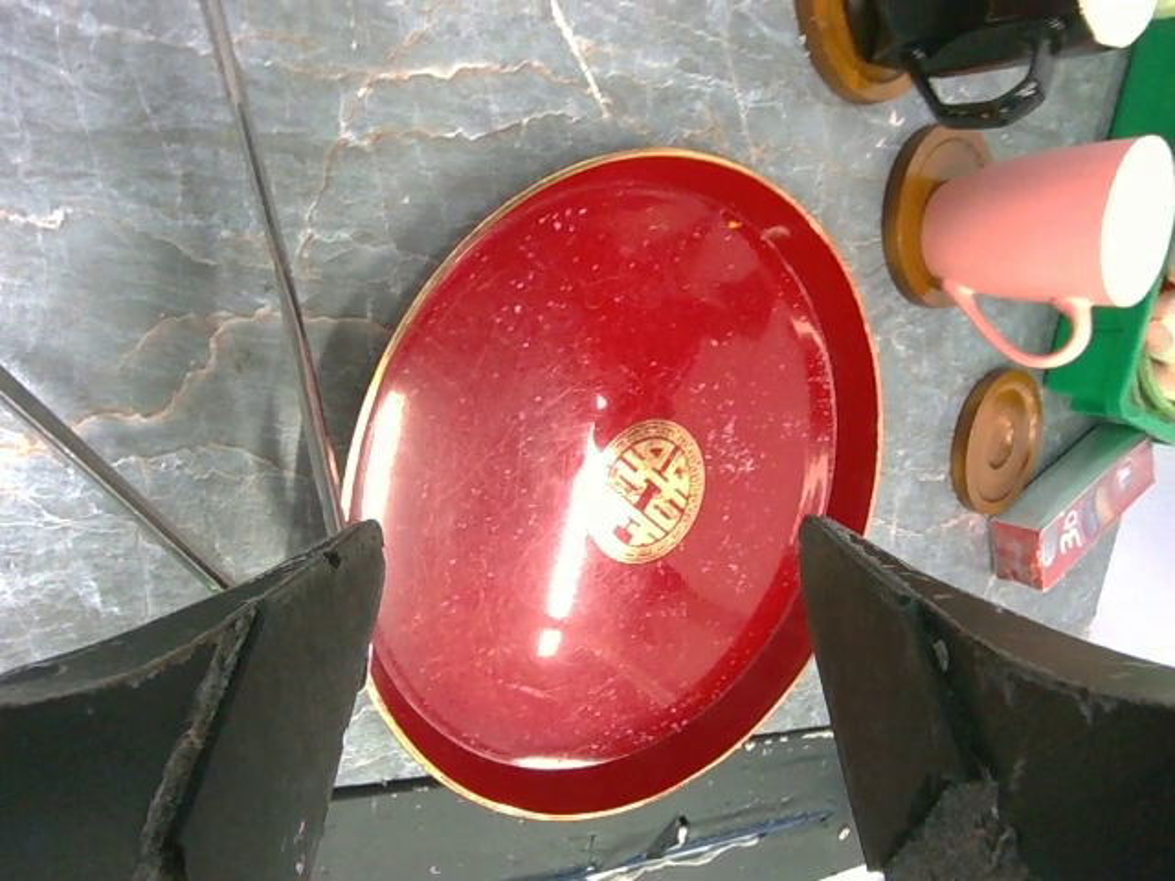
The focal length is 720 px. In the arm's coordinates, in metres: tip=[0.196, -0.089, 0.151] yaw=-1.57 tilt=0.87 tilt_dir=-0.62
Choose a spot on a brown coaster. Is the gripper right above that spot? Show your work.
Brown coaster: pixel (940, 155)
Spot straight below the gripper: (374, 436)
Gap right in the image ≈ 0.341 m
Gap up in the image ≈ 0.132 m
Image right, in the arm's axes = (cos(yaw), sin(yaw)) = (cos(-1.57), sin(-1.57)) = (0.001, -1.000)
Image up, in the arm's axes = (-sin(yaw), cos(yaw)) = (1.000, 0.001)
Move = gap right * image right + gap up * image up = 0.341 * (0.001, -1.000) + 0.132 * (1.000, 0.001) = (0.132, -0.341) m
Goal = tip + move = (0.196, -0.089) + (0.132, -0.341) = (0.328, -0.430) m
Length of the move = sqrt(0.132^2 + (-0.341)^2) = 0.366 m
Lined up (within 0.02 m)? 0.366 >= 0.02, so no
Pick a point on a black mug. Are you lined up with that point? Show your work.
Black mug: pixel (924, 37)
Spot straight below the gripper: (374, 436)
Gap right in the image ≈ 0.251 m
Gap up in the image ≈ 0.168 m
Image right, in the arm's axes = (cos(yaw), sin(yaw)) = (cos(-1.57), sin(-1.57)) = (0.001, -1.000)
Image up, in the arm's axes = (-sin(yaw), cos(yaw)) = (1.000, 0.001)
Move = gap right * image right + gap up * image up = 0.251 * (0.001, -1.000) + 0.168 * (1.000, 0.001) = (0.168, -0.251) m
Goal = tip + move = (0.196, -0.089) + (0.168, -0.251) = (0.364, -0.340) m
Length of the move = sqrt(0.168^2 + (-0.251)^2) = 0.302 m
Lined up (within 0.02 m)? 0.302 >= 0.02, so no
